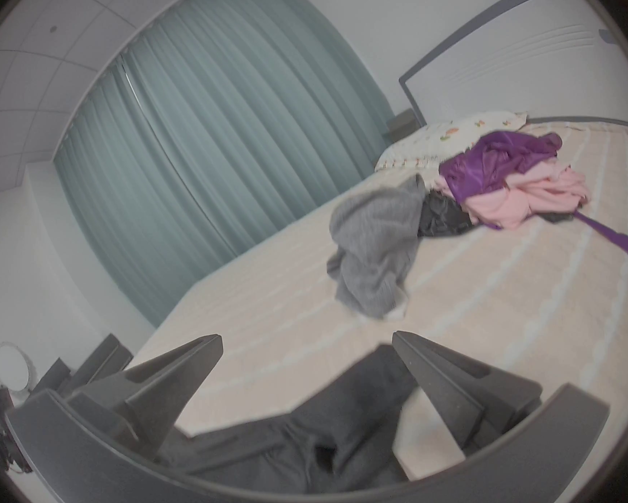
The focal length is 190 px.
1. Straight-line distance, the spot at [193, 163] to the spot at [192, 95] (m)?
0.563 m
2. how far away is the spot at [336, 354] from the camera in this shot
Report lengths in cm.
21.9 cm
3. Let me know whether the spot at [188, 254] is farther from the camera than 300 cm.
no
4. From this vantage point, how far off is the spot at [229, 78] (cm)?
98.7 cm
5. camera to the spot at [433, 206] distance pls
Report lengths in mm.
312 mm
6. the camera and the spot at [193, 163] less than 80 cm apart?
no
